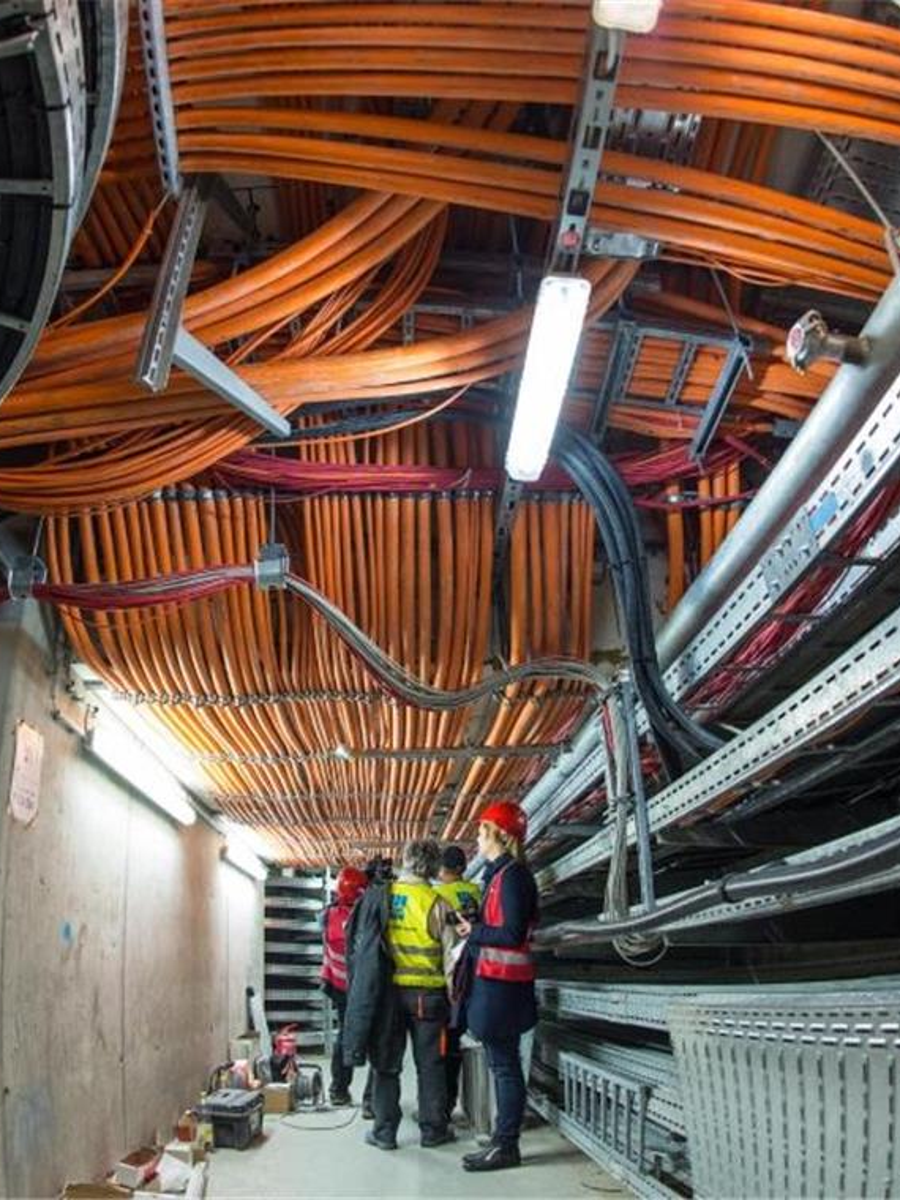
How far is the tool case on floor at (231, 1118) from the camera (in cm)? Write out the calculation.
Endpoints: (198, 1112), (265, 1112)
Actual size: about 27.7 cm
Size in the image = 265 - 198 = 67 px
Focal length: about 1100 px
Distance from the camera = focal length * actual size / size in the image = 1100 * 27.7 / 67 = 454.8 cm
